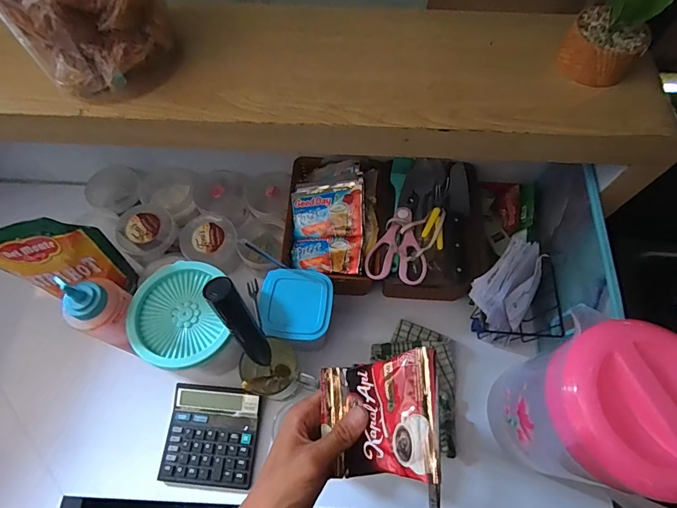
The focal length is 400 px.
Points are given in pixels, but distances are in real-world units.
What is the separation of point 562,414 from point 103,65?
0.591 meters

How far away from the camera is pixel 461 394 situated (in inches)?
24.04

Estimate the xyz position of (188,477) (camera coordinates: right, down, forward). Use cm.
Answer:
(-20.7, 30.9, 55.0)

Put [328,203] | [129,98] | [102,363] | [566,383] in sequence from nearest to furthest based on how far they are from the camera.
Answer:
1. [566,383]
2. [129,98]
3. [328,203]
4. [102,363]

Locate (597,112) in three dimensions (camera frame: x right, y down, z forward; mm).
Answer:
(282, -154, 433)

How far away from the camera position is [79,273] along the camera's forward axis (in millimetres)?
535

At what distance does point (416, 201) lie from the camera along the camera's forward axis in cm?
62.5

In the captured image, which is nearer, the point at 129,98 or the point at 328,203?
the point at 129,98

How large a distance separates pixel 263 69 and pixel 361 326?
40.4 centimetres

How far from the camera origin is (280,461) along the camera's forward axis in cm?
32.3

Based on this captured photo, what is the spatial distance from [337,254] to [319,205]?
8.3 centimetres

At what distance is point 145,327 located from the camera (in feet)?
1.656

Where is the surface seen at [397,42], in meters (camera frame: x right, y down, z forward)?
(0.073, -0.262, 0.494)

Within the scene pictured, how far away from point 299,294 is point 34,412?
522 mm

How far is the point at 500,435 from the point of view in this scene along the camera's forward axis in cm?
56.6

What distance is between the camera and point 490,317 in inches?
21.34

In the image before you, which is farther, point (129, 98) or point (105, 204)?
point (105, 204)

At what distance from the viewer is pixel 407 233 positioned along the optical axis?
1.940ft

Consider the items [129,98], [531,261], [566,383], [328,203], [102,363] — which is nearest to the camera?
[566,383]

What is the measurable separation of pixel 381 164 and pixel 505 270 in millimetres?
260

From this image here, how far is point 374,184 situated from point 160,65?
339mm

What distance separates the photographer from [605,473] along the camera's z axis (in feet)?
1.154

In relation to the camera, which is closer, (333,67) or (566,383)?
(566,383)
